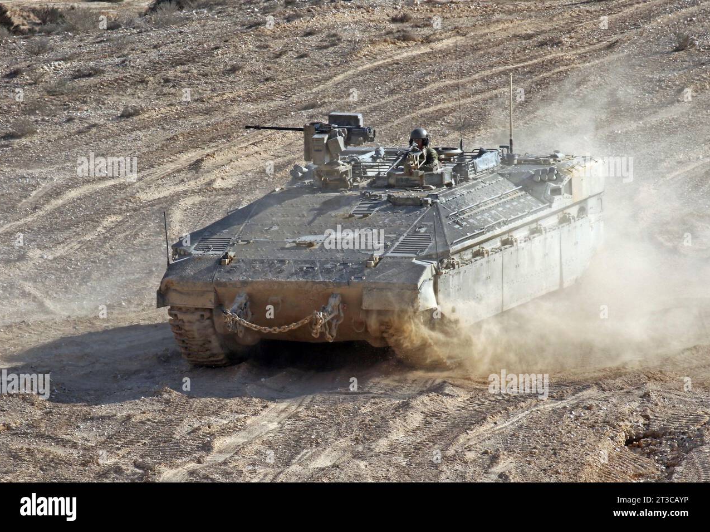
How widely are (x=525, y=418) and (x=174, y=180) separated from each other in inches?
510

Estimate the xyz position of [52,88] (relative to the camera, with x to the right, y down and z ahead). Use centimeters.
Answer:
(-666, -391, 2693)

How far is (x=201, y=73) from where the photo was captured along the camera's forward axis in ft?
89.1

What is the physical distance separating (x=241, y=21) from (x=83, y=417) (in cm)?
1994

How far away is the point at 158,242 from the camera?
20.2 m

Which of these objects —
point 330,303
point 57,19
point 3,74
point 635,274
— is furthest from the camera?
point 57,19

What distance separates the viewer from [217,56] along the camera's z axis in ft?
91.6

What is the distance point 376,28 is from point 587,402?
19228mm

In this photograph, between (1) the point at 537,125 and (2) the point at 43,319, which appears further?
(1) the point at 537,125

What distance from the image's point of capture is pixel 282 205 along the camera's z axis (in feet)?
46.0

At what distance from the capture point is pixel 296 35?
29187mm

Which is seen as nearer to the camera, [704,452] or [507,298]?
[704,452]

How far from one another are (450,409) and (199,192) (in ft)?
37.5

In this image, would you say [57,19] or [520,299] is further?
[57,19]

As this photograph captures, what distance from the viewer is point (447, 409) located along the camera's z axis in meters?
11.7

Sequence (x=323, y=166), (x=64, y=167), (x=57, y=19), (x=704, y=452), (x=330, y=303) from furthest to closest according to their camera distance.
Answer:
(x=57, y=19) → (x=64, y=167) → (x=323, y=166) → (x=330, y=303) → (x=704, y=452)

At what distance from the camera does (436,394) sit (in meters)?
12.1

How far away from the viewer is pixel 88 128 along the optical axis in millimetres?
25059

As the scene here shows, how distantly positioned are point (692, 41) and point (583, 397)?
17.4 meters

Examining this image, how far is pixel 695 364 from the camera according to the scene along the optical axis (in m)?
13.2

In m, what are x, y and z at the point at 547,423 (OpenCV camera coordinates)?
(1.73, 1.42, 11.06)

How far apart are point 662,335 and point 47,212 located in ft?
38.6
